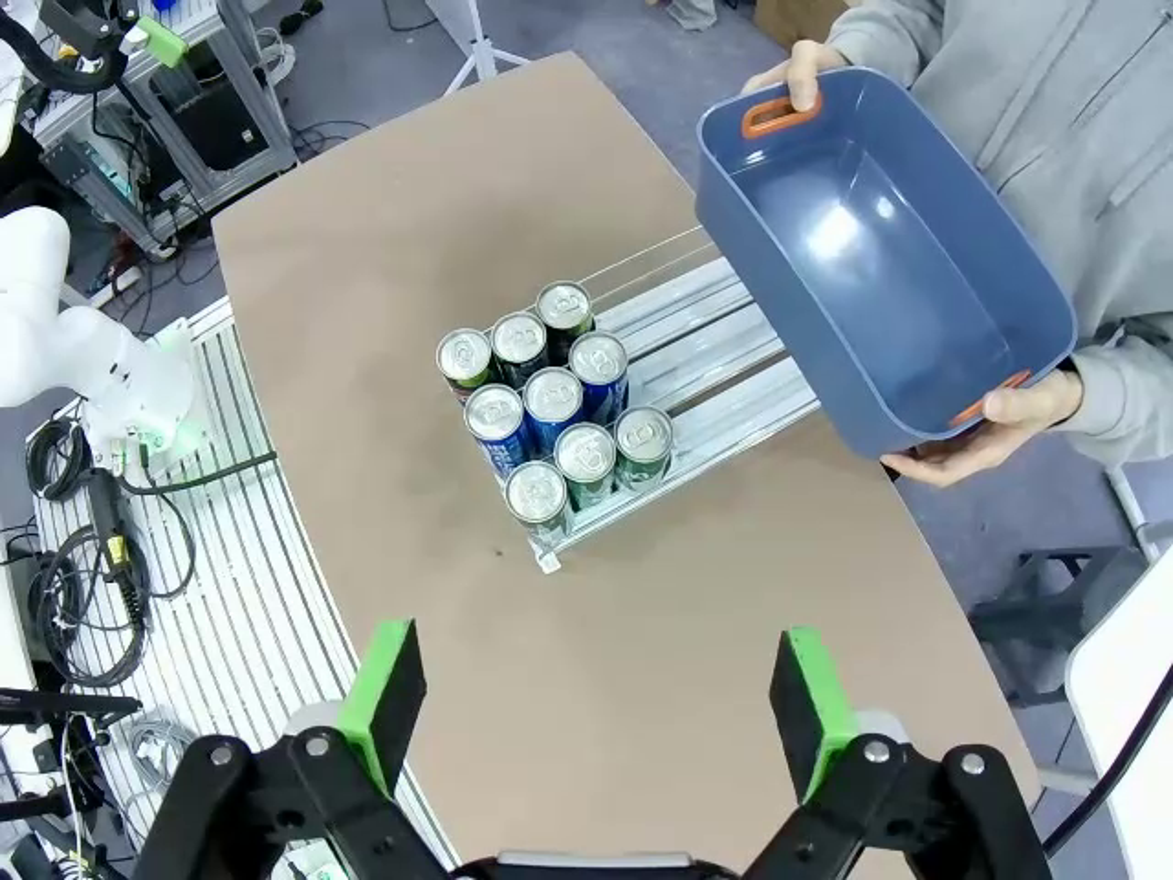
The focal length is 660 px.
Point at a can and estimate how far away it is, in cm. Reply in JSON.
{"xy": [583, 450], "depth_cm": 55.1}
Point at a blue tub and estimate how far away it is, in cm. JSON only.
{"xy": [909, 297], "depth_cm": 46.8}
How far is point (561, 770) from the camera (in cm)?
60.9
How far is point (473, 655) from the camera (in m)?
0.645
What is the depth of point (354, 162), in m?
0.821
